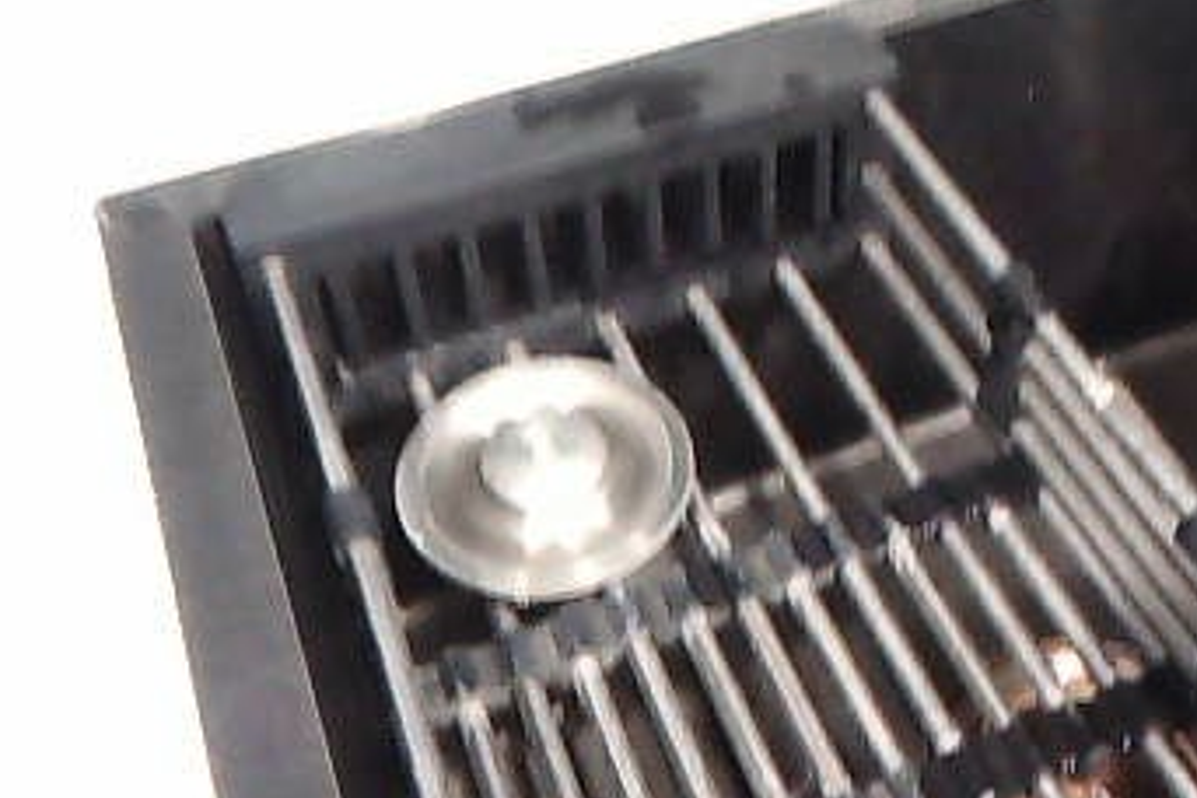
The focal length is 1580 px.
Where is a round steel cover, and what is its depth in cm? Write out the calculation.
Pixel: (547, 470)
Edge pixels: (397, 479), (691, 479)
Apparent span = 691 - 397 = 294 px
Actual span ~ 8.6 cm
Depth = focal length * actual span / apparent span = 1580 * 8.6 / 294 = 46.2 cm
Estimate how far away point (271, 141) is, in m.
0.49
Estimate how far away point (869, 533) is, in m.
0.46
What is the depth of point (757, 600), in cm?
44.5
